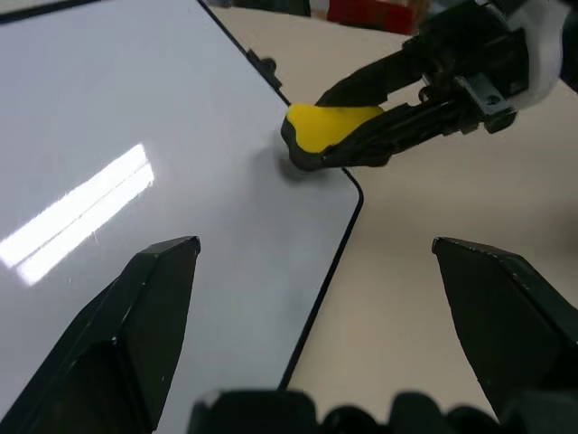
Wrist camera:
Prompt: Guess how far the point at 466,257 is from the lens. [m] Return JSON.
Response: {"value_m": 0.088}

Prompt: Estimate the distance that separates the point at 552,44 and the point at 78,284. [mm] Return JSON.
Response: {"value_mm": 226}

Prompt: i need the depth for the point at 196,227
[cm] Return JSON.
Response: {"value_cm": 16.8}

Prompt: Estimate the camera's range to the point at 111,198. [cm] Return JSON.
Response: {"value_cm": 14.7}

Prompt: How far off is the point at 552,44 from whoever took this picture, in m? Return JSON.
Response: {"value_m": 0.163}

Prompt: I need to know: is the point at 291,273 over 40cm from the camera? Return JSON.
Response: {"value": false}

